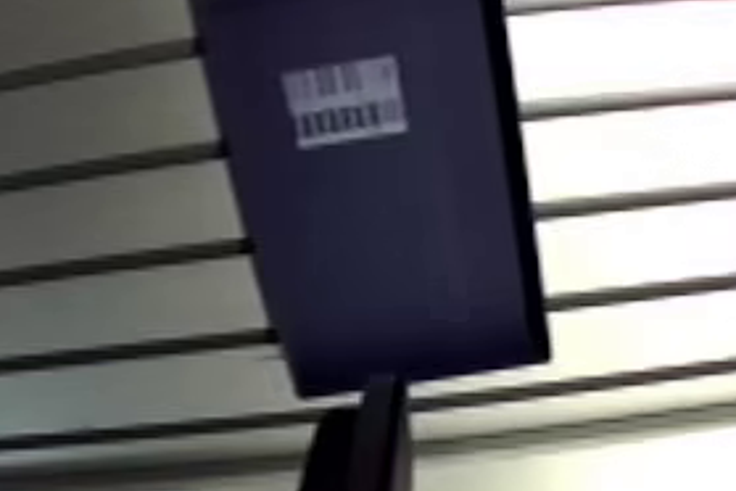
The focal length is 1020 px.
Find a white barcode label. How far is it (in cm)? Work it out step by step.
Position in the image: (346, 106)
Edge pixels: (292, 111), (399, 94)
Apparent size = sqrt((399 - 292)^2 + (111 - 94)^2) = 108 px
Physical size ≈ 4.8 cm
Depth = focal length * physical size / apparent size = 1020 * 4.8 / 108 = 45.3 cm
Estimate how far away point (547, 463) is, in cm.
53.6
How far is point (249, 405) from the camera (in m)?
0.518
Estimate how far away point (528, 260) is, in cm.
47.1
